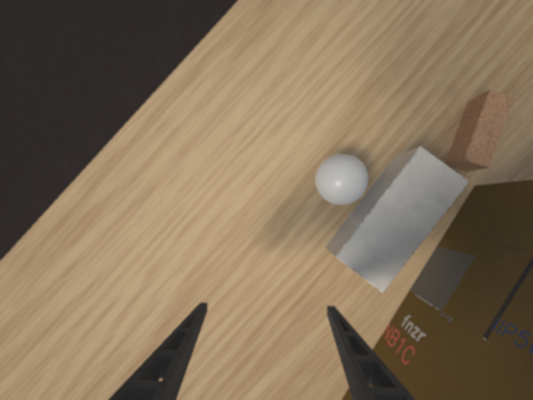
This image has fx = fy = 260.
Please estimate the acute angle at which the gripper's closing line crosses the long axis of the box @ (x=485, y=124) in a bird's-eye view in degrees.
71°
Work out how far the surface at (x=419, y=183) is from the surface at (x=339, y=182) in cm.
5cm
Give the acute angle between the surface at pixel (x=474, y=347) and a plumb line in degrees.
0°
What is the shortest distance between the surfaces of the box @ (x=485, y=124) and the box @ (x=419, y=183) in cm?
2cm
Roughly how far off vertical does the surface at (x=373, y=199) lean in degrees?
1°
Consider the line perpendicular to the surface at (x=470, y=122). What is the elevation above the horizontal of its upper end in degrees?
0°
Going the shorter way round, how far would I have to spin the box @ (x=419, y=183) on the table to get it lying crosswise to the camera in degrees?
53°
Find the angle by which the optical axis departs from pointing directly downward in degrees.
3°
